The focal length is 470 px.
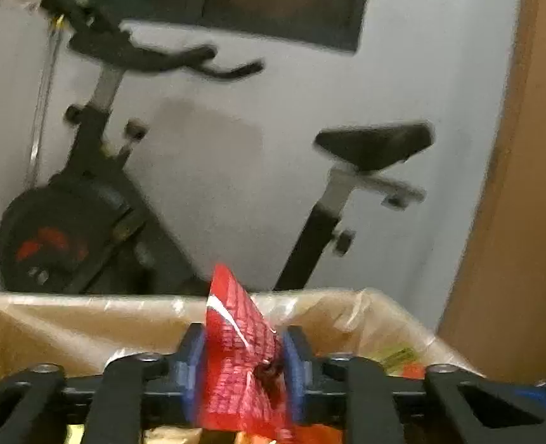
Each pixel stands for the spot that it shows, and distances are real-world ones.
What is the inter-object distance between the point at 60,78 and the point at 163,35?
37.2 centimetres

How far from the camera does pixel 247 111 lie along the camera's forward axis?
4.126ft

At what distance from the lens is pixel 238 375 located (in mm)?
135

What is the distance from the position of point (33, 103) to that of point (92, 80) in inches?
7.90

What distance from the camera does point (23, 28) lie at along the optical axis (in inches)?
46.53

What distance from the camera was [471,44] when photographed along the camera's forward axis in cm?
107.2

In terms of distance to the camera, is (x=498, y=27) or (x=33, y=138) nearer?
(x=498, y=27)

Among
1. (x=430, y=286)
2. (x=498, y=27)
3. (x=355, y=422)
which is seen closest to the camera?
(x=355, y=422)

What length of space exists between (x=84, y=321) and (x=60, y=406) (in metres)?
0.20

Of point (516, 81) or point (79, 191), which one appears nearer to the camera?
point (516, 81)

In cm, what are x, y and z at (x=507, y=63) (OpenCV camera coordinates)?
(58.4, -38.9, 104.0)

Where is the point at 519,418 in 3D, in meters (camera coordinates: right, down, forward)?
(0.046, 0.036, 0.074)

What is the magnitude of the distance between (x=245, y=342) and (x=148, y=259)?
1.01 meters

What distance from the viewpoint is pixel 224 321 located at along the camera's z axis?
5.45 inches

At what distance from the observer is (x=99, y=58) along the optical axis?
82.9 centimetres

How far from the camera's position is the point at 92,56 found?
82.7 centimetres

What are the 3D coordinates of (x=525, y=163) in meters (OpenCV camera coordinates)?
(0.340, -0.077, 0.579)

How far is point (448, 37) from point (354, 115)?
322mm

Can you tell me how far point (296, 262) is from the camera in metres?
1.03

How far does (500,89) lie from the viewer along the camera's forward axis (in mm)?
1057

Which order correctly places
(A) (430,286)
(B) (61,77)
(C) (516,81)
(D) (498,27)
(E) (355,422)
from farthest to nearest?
1. (B) (61,77)
2. (A) (430,286)
3. (D) (498,27)
4. (C) (516,81)
5. (E) (355,422)

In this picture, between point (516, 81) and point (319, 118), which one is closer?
point (516, 81)

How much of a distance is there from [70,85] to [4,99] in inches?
9.32
